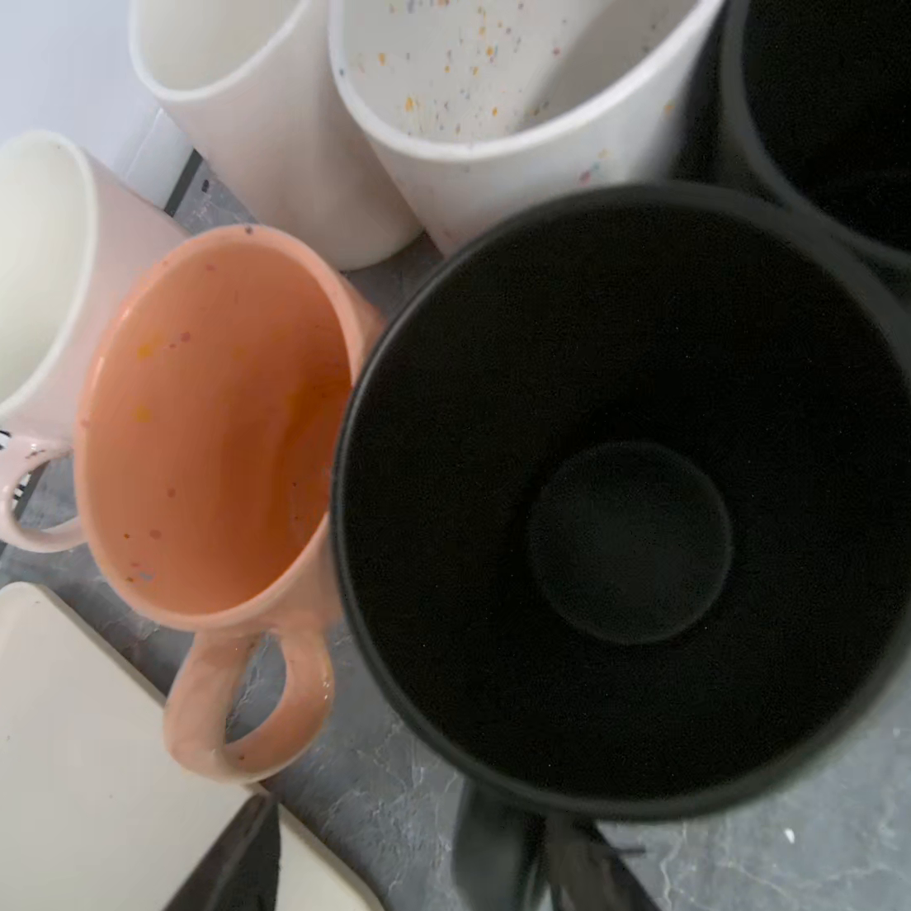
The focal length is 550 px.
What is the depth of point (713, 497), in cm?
16.1
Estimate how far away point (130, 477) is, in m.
0.153
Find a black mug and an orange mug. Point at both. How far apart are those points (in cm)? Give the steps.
Black mug: at (645, 497), depth ≈ 17.0 cm
Orange mug: at (228, 362), depth ≈ 16.8 cm
Offset across the image ≈ 13.3 cm
Depth offset = 17.0 - 16.8 = 0.2 cm
Distance = √(offset across the image² + depth offset²) = √(13.3² + 0.2²) = 13.3 cm
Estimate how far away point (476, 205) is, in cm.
11.9
